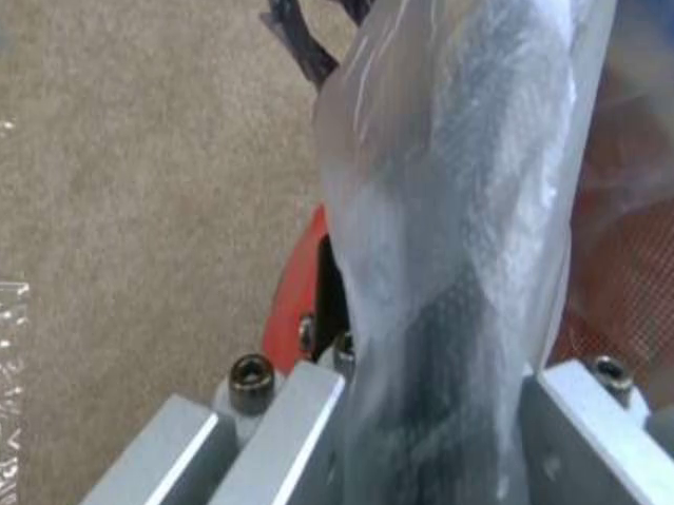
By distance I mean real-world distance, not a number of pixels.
The direct distance between the spot at (99, 55) and the spot at (100, 123) works out to 7.0 cm.
The extra depth of the spot at (99, 55) over the spot at (107, 257) is 8.9 cm.
When the spot at (305, 396) and the spot at (64, 236) are compared by distance to the camera, the closer is the spot at (305, 396).
In camera coordinates, the spot at (100, 123) has a depth of 46.9 cm.
